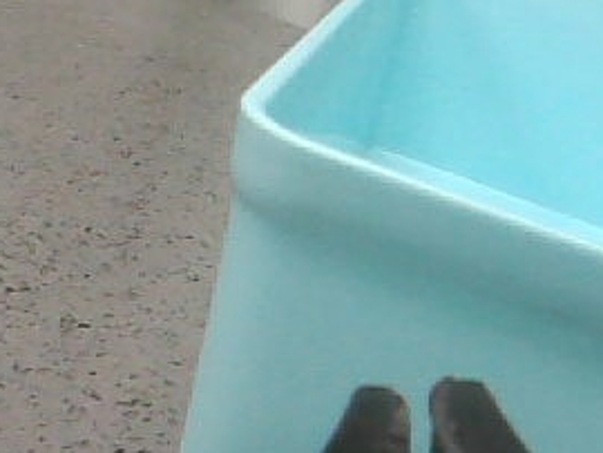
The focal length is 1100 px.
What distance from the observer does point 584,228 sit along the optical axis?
0.461m

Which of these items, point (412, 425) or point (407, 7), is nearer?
point (412, 425)

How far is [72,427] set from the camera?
0.260 meters

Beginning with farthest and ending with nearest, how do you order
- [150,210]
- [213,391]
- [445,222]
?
[150,210]
[213,391]
[445,222]

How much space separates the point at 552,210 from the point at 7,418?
0.277 metres

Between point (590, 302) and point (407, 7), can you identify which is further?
point (407, 7)

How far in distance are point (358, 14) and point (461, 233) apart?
0.122 m

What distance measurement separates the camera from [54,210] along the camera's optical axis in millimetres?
352

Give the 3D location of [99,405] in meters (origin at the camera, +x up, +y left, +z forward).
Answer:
(-0.042, 0.047, 0.270)

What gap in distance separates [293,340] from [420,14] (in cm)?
29.2

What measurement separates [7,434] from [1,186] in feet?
0.398

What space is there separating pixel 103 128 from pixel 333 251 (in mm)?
258

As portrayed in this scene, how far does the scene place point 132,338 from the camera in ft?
0.981

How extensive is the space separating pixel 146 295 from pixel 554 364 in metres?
0.167

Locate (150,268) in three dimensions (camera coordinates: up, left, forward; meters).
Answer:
(-0.013, 0.045, 0.336)

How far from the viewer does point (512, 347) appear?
0.178 meters

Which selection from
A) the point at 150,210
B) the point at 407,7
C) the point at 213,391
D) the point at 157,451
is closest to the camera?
the point at 213,391

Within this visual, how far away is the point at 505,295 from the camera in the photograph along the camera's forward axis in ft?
0.571

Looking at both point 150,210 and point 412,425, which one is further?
point 150,210

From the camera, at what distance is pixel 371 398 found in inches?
4.21

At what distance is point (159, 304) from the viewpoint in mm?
318

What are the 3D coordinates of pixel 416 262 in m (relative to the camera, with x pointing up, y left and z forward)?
(-0.006, -0.018, 0.175)

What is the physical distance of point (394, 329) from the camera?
0.181 metres
